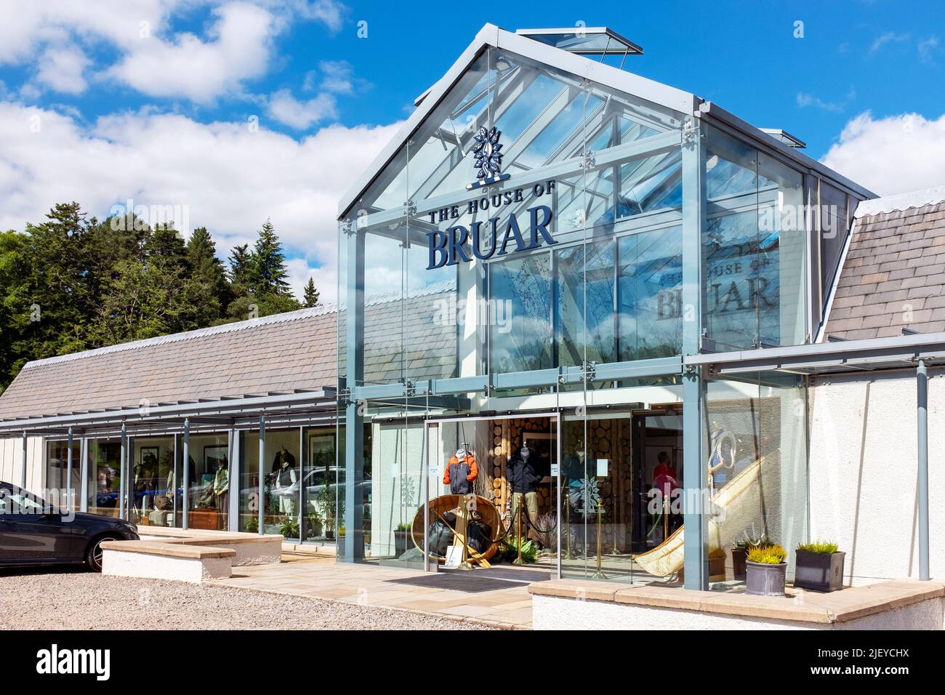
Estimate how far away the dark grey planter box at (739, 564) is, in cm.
1116.4
